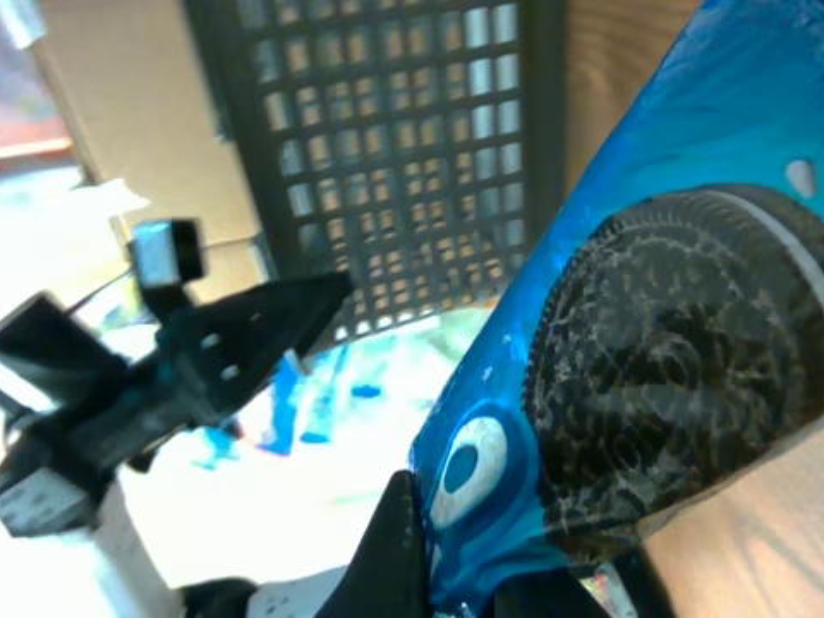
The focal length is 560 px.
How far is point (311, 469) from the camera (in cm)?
109.8
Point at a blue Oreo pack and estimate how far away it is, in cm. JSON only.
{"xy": [757, 273], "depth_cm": 6.3}
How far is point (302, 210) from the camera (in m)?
0.458
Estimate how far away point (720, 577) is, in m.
0.352
